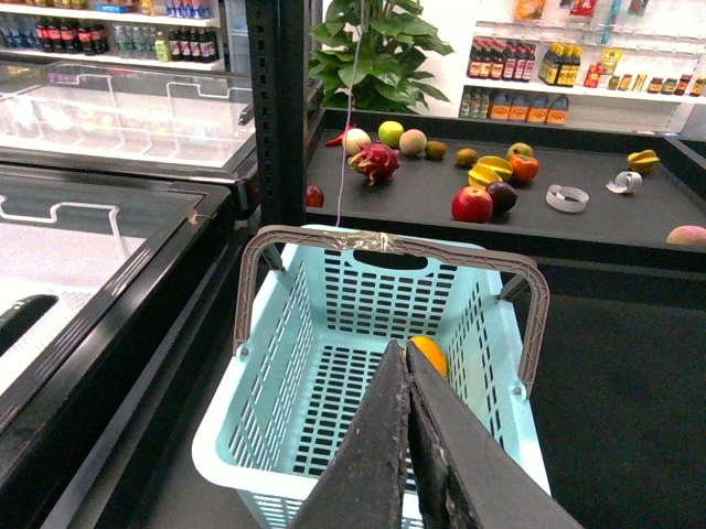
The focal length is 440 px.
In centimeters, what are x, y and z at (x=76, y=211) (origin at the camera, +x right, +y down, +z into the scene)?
(-52.1, -11.2, 82.5)

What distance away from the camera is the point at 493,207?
1.122 metres

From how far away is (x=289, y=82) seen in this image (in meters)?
0.752

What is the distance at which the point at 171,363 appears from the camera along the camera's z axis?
598 mm

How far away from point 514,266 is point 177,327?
0.495 m

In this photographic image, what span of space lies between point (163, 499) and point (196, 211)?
455 millimetres

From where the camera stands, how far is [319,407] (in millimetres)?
634

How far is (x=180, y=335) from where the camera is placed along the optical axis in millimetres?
641

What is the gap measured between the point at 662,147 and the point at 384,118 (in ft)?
3.142

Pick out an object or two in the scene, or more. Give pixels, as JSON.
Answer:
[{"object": "mango", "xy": [429, 355]}]

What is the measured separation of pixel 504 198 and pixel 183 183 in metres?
0.759

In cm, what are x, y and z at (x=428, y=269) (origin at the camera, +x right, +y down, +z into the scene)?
(11.3, -0.1, 65.7)

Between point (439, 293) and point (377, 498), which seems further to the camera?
point (439, 293)

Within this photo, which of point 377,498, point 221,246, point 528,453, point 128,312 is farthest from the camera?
point 221,246

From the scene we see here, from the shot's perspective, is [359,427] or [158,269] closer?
[359,427]

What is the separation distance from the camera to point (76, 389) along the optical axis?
0.446 m

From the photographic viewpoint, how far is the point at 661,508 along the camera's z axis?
54.9 cm

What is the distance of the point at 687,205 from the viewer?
49.27 inches
